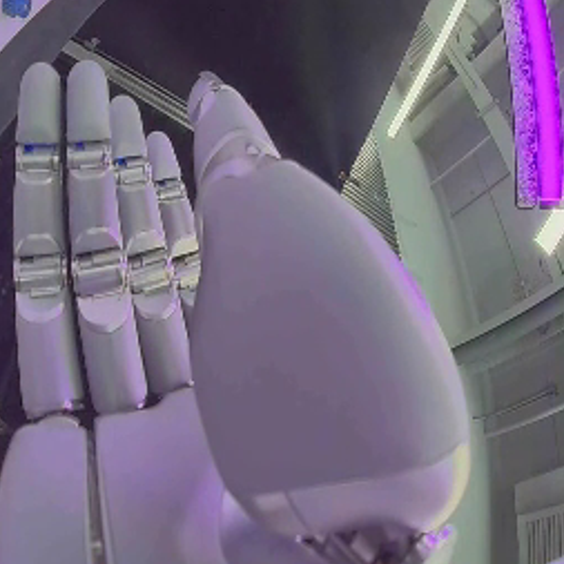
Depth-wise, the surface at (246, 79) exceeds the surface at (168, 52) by 7 inches.
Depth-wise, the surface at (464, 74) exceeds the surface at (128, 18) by 52 inches.
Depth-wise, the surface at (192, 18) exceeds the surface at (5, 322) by 11 inches.
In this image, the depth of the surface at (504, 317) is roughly 63 inches.
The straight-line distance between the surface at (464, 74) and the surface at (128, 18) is 102 inches.
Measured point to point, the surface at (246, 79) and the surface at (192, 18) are 11 inches apart.
